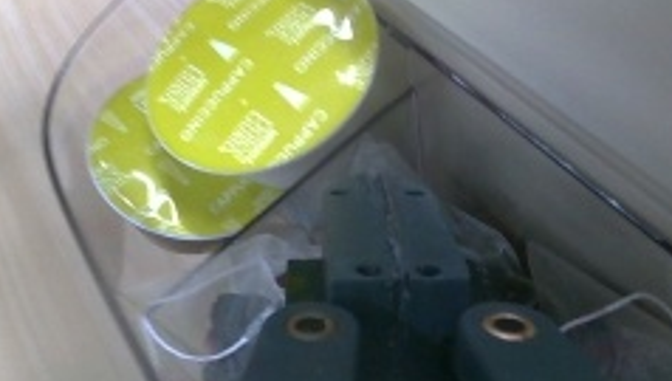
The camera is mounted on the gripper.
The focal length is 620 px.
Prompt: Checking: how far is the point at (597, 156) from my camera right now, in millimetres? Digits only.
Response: 96

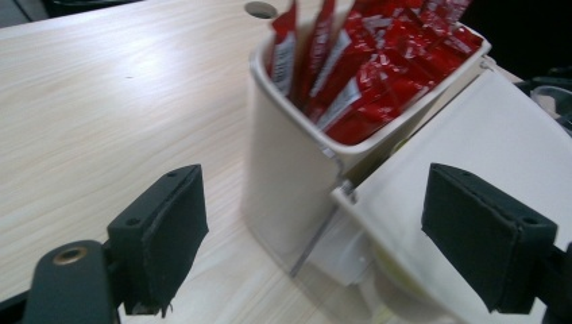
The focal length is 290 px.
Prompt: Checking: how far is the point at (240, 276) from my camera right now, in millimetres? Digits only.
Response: 204

